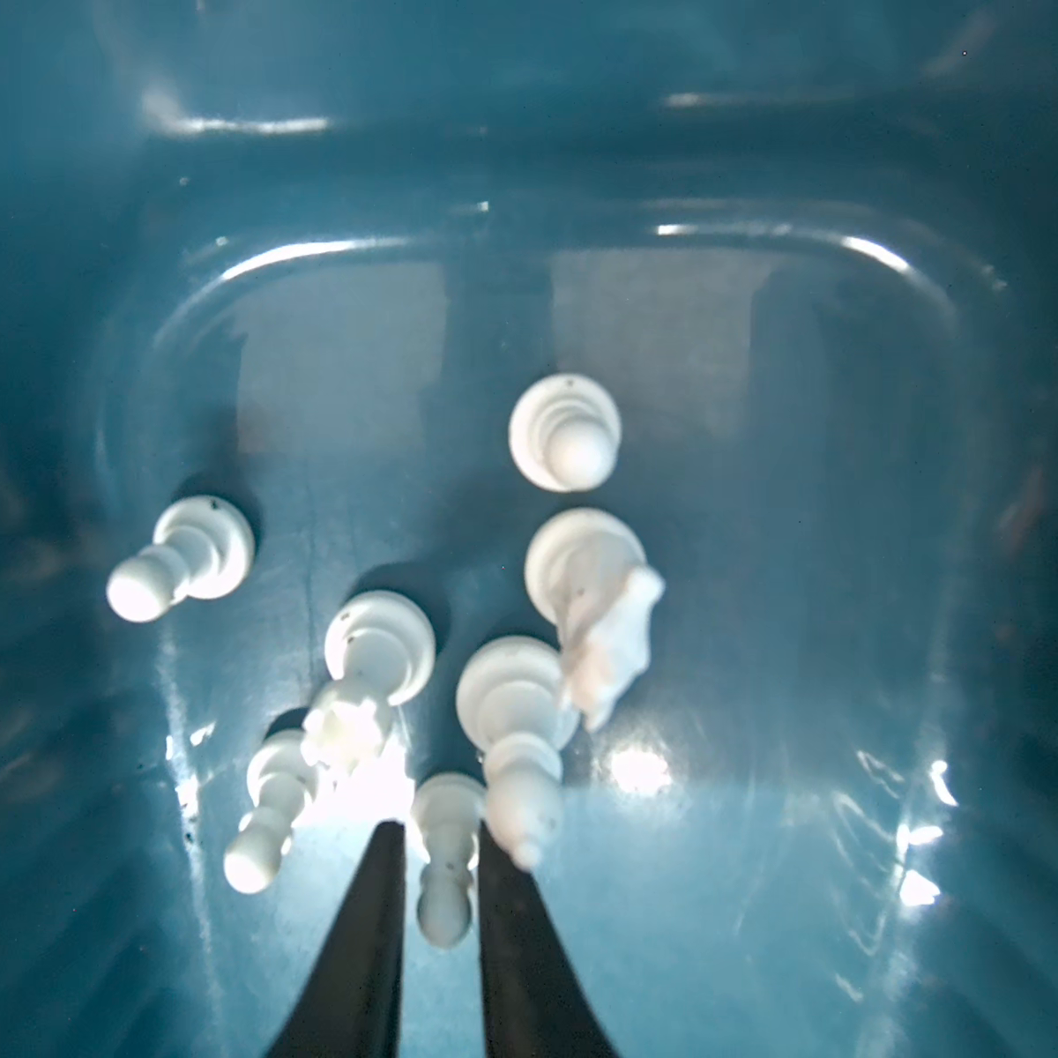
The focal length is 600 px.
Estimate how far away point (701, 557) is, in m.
0.092
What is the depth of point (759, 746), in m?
0.099
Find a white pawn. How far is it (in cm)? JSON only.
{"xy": [197, 560], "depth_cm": 9.0}
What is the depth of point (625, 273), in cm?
8.3
